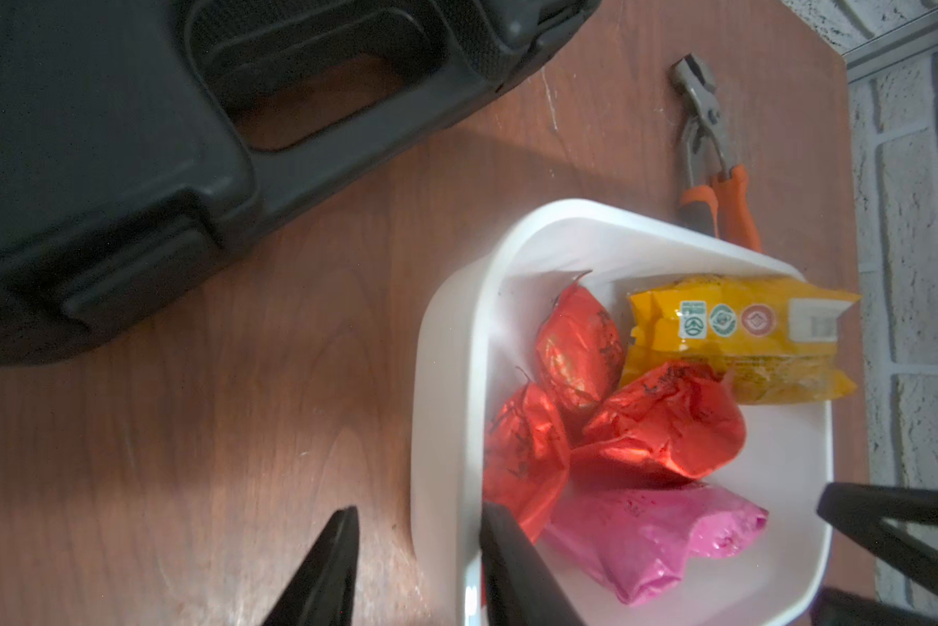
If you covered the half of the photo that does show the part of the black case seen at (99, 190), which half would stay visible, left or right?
right

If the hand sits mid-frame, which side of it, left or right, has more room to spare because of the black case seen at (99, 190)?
right

